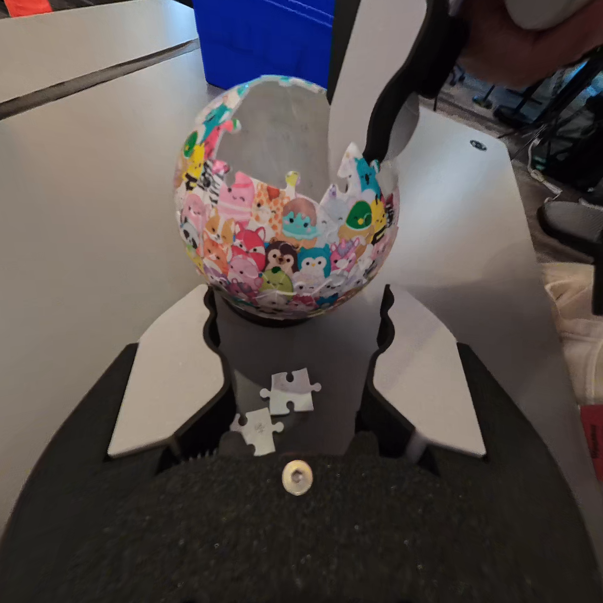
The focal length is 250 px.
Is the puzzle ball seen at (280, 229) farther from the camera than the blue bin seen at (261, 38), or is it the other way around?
The blue bin

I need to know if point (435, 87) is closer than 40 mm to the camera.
No

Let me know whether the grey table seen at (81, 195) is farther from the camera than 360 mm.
No

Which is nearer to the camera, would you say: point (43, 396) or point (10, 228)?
Point (43, 396)

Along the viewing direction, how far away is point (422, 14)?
76 mm

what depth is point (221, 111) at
103 mm

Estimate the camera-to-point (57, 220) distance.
198 mm

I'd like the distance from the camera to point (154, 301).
181 mm

